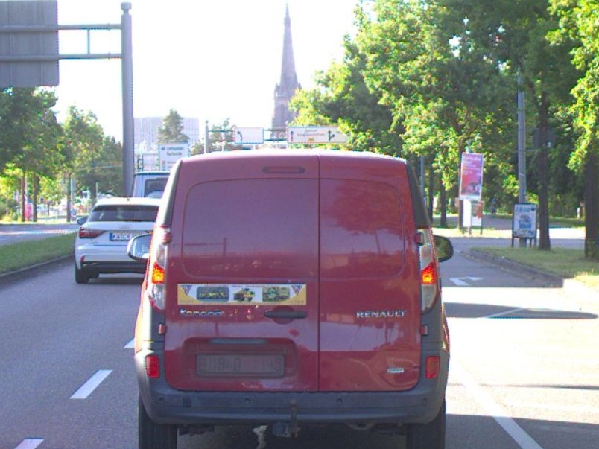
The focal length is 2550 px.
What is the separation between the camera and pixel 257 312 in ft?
44.3

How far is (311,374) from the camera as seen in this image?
13422mm

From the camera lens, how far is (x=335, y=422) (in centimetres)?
1338

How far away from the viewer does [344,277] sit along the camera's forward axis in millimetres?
13456

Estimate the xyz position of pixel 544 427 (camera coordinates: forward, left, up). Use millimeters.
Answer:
(16816, -1613, -1330)

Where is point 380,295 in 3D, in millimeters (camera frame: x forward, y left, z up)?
(13478, -428, -377)

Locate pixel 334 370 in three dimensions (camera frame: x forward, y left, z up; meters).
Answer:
(13.47, -0.19, -0.76)

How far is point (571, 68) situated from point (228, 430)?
38.0 metres

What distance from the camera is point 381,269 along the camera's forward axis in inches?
531

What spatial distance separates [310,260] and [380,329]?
1.70 ft

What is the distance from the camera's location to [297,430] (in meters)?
13.4

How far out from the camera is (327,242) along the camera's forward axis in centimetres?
1348

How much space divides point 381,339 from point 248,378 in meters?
0.73

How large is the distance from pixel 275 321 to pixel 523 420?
4.21 metres

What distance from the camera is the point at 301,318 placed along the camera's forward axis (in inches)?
531

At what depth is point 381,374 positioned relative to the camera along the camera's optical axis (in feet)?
44.2
